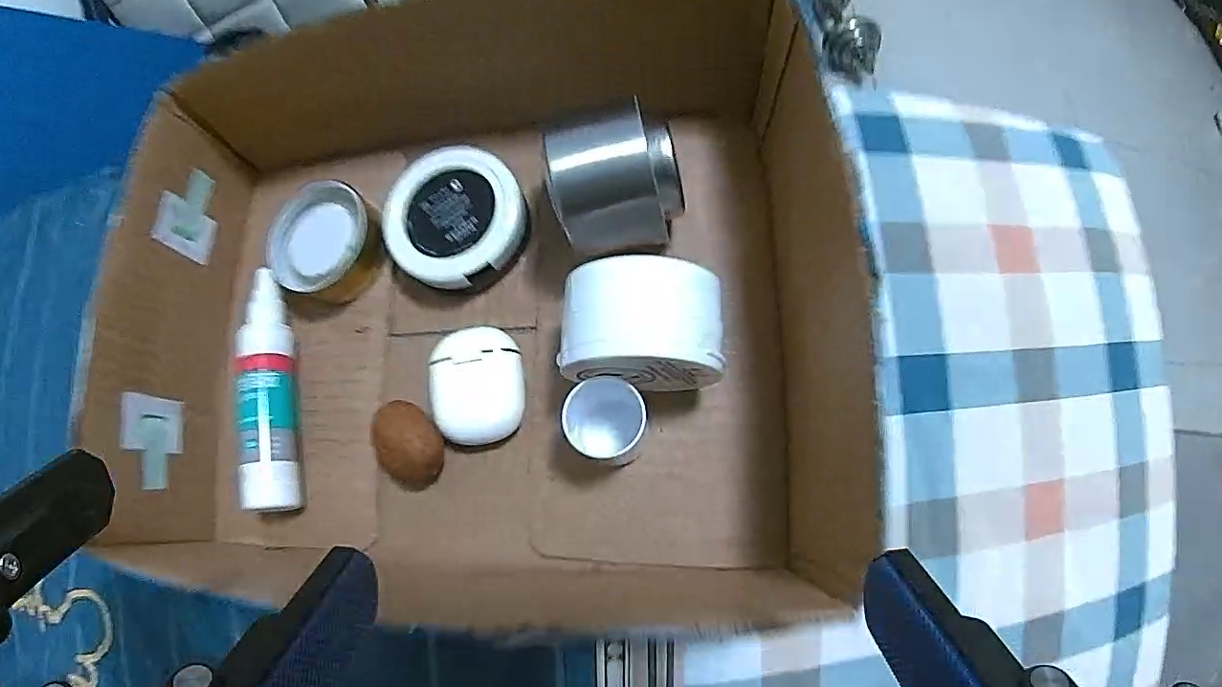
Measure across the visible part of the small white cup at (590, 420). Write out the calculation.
Physical size ≈ 3.5 cm
Edge pixels: (560, 420), (647, 420)
Size in pixels = 647 − 560 = 87 px
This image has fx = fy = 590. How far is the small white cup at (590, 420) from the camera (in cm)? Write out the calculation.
Distance from the camera = focal length × physical size ÷ size in pixels = 590 × 3.5 ÷ 87 = 23.7 cm
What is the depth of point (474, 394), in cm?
26.7
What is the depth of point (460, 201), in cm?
27.9
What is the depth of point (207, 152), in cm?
27.2
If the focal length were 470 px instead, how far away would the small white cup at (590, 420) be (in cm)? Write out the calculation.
Distance from the camera = focal length × physical size ÷ size in pixels = 470 × 3.5 ÷ 87 = 18.9 cm
